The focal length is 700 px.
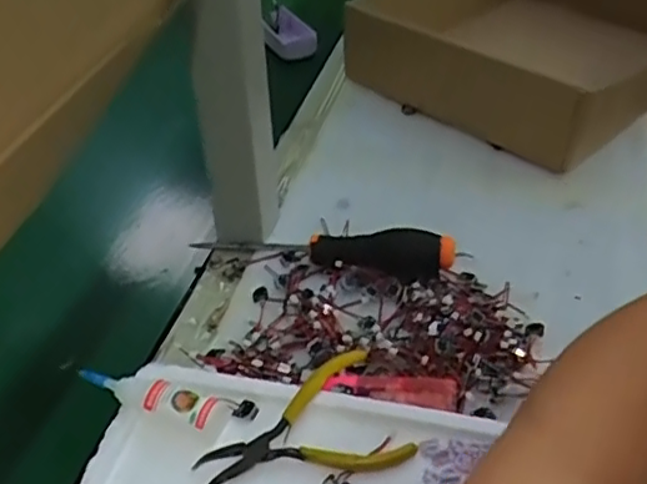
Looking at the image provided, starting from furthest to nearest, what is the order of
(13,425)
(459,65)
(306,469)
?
(459,65), (13,425), (306,469)

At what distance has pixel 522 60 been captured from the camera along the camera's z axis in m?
0.785

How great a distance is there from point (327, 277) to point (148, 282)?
154mm

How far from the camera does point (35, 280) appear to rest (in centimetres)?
53.6

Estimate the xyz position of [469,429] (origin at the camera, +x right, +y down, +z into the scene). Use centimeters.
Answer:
(8.0, 10.4, 38.7)

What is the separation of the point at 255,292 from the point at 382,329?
95 millimetres

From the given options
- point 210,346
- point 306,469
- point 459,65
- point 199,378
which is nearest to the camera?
point 306,469

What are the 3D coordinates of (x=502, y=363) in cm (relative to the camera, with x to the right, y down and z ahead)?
(11.3, 7.7, 44.0)

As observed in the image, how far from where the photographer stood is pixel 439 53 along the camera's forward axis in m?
0.600

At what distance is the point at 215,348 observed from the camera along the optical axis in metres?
0.467

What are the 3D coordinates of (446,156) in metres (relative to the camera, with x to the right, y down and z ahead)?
(0.112, -0.078, 0.643)

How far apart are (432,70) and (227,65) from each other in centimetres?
25.2

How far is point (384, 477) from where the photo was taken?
1.217ft

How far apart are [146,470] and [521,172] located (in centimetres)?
39.7

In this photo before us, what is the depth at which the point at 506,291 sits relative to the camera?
1.590 feet

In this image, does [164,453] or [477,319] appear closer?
[164,453]

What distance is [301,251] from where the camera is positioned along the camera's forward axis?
0.520 m

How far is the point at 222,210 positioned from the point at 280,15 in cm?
37.4

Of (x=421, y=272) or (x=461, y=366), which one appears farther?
(x=421, y=272)

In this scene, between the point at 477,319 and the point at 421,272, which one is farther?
the point at 421,272

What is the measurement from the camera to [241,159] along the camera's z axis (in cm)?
49.5

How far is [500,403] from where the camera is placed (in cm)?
42.3

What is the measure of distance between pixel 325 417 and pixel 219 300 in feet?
0.462
